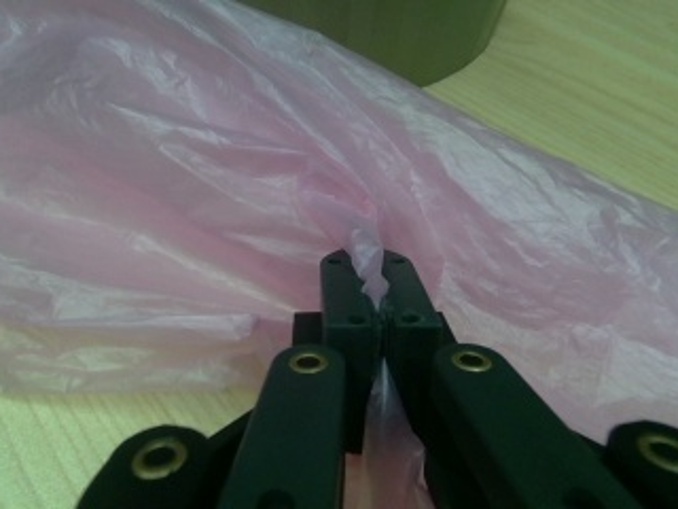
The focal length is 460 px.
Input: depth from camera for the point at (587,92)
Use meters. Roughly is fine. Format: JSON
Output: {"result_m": 0.18}
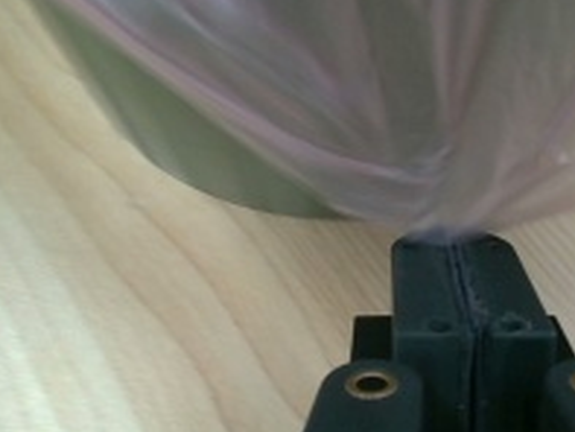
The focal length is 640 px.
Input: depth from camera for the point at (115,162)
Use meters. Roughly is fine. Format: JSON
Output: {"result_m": 0.18}
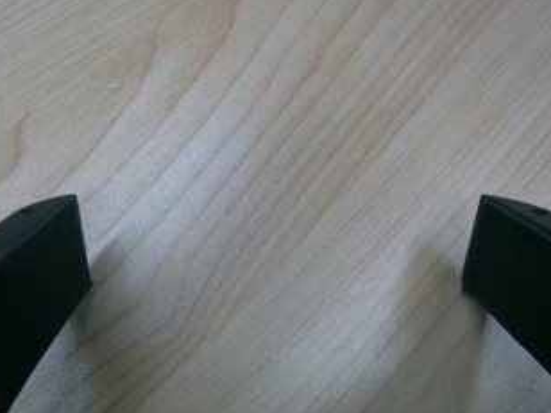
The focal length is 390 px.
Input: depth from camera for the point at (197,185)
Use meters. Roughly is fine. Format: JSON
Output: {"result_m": 0.11}
